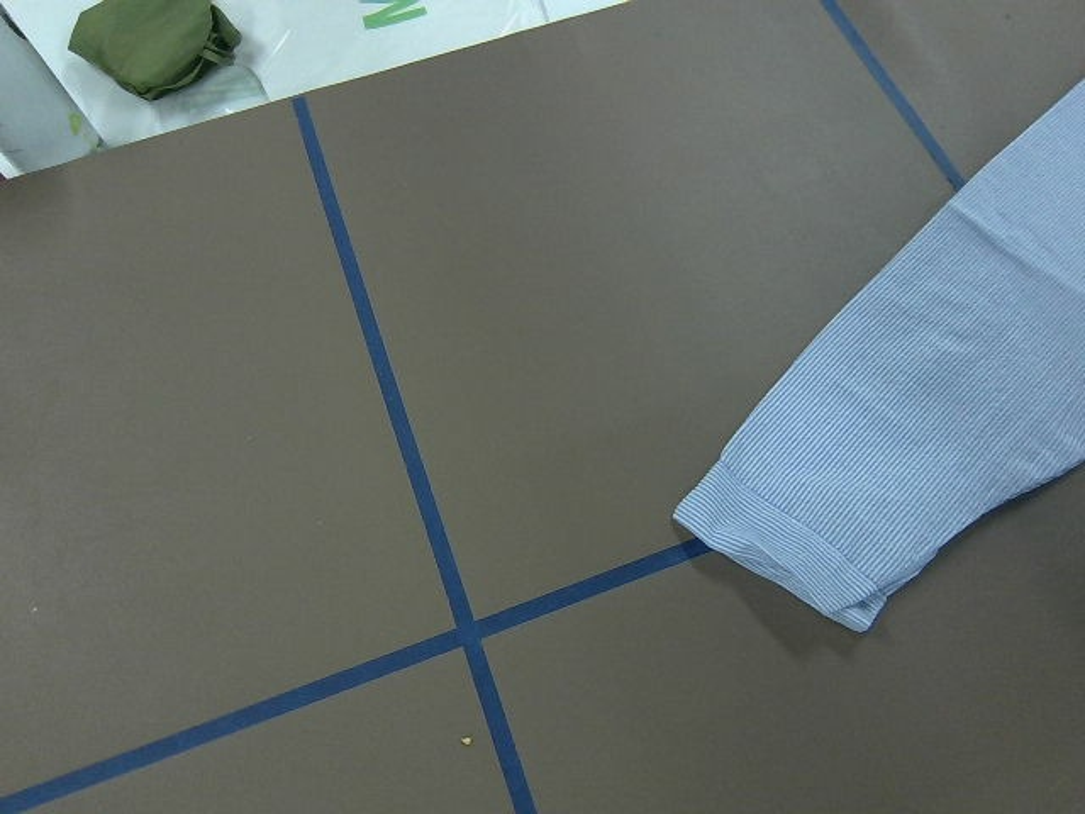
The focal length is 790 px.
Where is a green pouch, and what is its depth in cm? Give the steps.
Position in the image: (156, 46)
Edges: (70, 50), (233, 50)
Apparent size = 233 - 70 = 163 px
Real size: about 13.9 cm
Distance = focal length * real size / apparent size = 790 * 13.9 / 163 = 67.4 cm
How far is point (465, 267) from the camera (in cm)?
51.0
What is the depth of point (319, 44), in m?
0.691
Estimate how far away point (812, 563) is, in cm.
41.7
